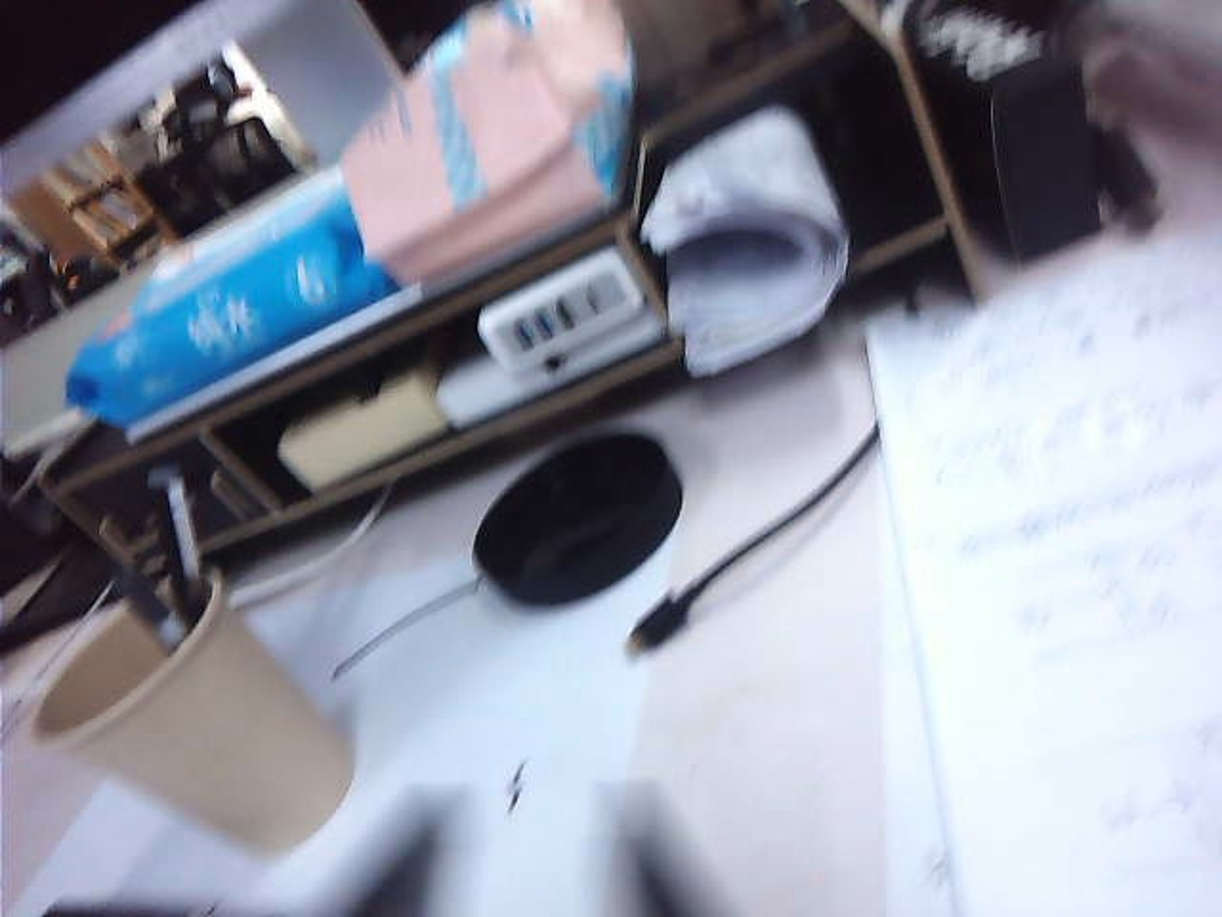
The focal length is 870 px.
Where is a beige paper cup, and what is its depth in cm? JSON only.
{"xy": [191, 728], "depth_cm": 28.9}
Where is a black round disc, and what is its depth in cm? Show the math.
Location: (577, 516)
Edges: (487, 580), (671, 463)
Apparent size = sqrt((671 - 487)**2 + (580 - 463)**2) = 218 px
Real size ~ 9.3 cm
Depth = focal length * real size / apparent size = 870 * 9.3 / 218 = 37.1 cm
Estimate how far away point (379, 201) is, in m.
0.371
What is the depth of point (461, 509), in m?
0.472
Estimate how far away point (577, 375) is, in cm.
42.7
